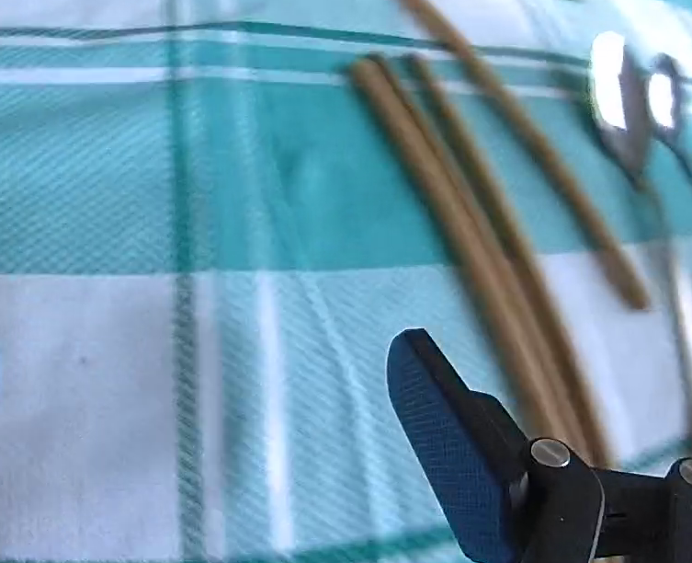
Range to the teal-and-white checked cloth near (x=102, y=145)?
Looks like 6.1 in.
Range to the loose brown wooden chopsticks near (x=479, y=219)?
Looks like 7.4 in.
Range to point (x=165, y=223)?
Looks like 6.0 in.
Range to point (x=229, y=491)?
Looks like 5.2 in.
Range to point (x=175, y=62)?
Looks like 7.0 in.
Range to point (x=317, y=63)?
Looks like 7.7 in.
